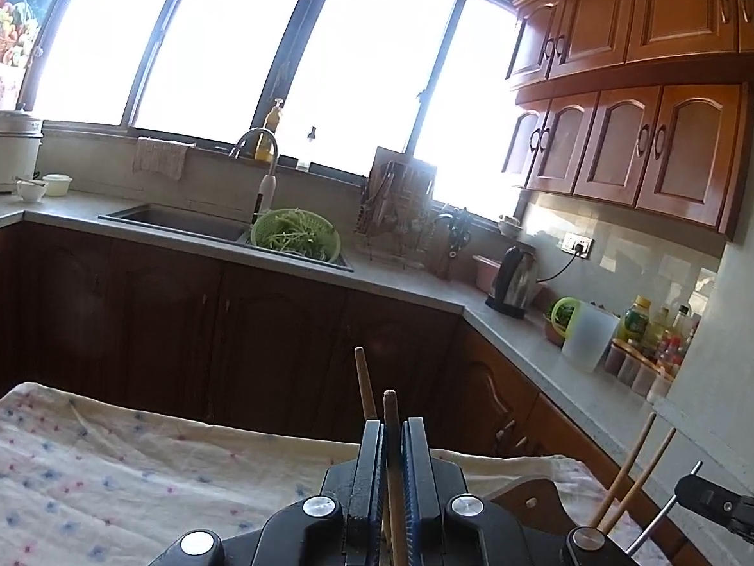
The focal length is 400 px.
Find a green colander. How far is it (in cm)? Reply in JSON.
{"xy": [295, 231], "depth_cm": 126.4}
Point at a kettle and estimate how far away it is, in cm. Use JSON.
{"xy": [512, 292], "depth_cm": 126.9}
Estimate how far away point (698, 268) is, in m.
0.92
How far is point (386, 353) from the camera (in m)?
1.19
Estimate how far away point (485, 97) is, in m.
1.66
